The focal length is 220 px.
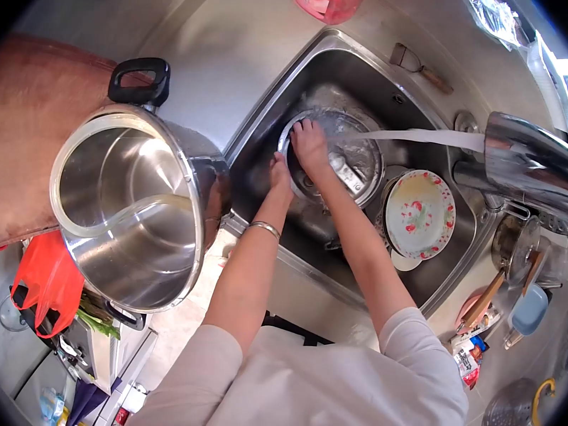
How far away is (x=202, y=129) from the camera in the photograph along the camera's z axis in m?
0.312

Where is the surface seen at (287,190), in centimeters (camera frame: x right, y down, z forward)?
(0.7, -4.3, 41.0)

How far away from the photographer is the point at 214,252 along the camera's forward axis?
365 mm

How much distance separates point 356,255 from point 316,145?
22.9 centimetres

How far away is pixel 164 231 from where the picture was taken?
0.337 m

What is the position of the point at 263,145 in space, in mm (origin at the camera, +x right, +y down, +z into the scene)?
(-47, -154, 482)

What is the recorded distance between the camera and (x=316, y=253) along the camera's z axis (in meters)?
0.482

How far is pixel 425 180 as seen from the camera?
1.350 feet

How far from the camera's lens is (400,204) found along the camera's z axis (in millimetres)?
424

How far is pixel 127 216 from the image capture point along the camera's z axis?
31.0 centimetres

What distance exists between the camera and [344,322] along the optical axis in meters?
0.416

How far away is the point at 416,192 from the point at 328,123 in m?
0.264

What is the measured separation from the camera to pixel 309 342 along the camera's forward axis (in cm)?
42.6

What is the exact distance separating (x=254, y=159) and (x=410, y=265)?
50.2 centimetres

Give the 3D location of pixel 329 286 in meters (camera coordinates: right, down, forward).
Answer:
(0.090, 0.143, 0.403)
